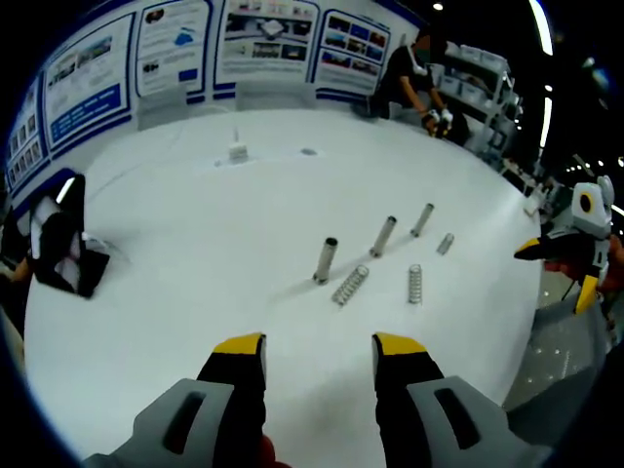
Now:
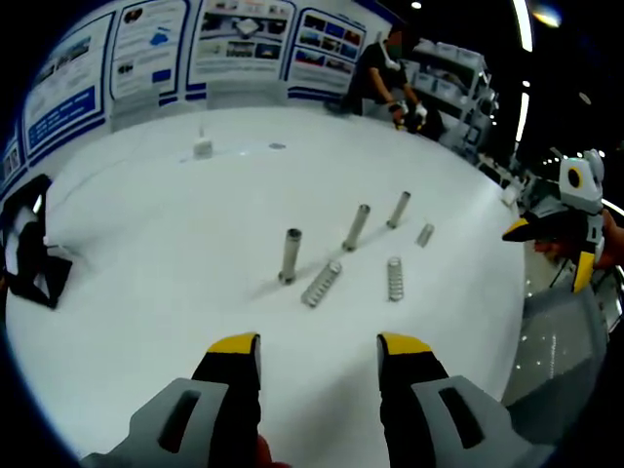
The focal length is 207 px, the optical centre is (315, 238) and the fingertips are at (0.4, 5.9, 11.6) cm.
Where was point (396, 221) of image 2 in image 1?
[419, 230]
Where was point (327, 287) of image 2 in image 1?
[355, 288]
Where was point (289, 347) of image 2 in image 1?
[318, 340]
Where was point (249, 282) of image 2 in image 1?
[282, 283]
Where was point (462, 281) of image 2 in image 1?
[477, 289]
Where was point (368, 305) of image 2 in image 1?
[389, 307]
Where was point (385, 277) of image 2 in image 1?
[406, 282]
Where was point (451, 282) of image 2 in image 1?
[467, 290]
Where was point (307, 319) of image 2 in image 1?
[336, 316]
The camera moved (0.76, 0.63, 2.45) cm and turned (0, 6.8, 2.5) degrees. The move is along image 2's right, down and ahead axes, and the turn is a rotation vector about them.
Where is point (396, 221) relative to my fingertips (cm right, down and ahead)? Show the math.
In image 1: (419, 230)
Lens distortion: small
Corrected for the turn = (419, 230) rotated by (0, -6.8, -2.5) degrees = (389, 227)
Parallax in x = 389 - 396 = -7 px, too small to triangulate
Estimated depth ≈ 28.0 cm
Right of the camera ≈ 11.6 cm
Down from the camera ≈ -2.4 cm
Offset = (right, down, depth) - fingertips = (11.6, -2.4, 28.0) - (0.4, 5.9, 11.6) = (11.2, -8.3, 16.4) cm
Between the fingers? no
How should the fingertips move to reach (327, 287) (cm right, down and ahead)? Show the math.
In image 1: (355, 288)
Lens distortion: small
Corrected for the turn = (355, 288) rotated by (0, -6.8, -2.5) degrees = (332, 286)
Parallax in x = 332 - 327 = 5 px, too small to triangulate
Estimated depth ≈ 18.9 cm
Right of the camera = (x - centre x) · depth / focal length = (327 - 315) · 18.9 / 207 = 1.1 cm
Down from the camera = (y - centre y) · depth / focal length = (287 - 238) · 18.9 / 207 = 4.5 cm
Offset = (right, down, depth) - fingertips = (1.1, 4.5, 18.9) - (0.4, 5.9, 11.6) = (0.7, -1.4, 7.3) cm
Between the fingers? no
